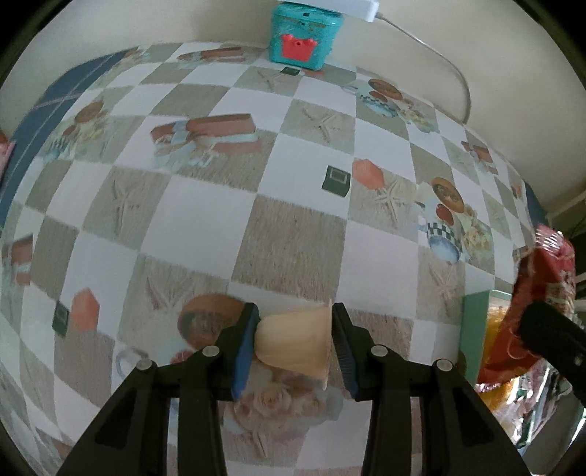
Out of the spot at (352, 246) and the spot at (419, 94), closest to the camera is the spot at (352, 246).
The distance between the camera and the spot at (342, 129) comes out to 18 cm.
Of the spot at (276, 99) and the spot at (166, 153), the camera is closer to the spot at (166, 153).
The estimated distance from the spot at (352, 246) to the spot at (372, 197) is 5 cm.
The spot at (276, 99) and the spot at (419, 94) are 25 cm apart.
The scene depth at the spot at (372, 197) is 17 cm.
Measured in 3D, the distance from the spot at (344, 122) to the spot at (166, 153) is 16 cm.
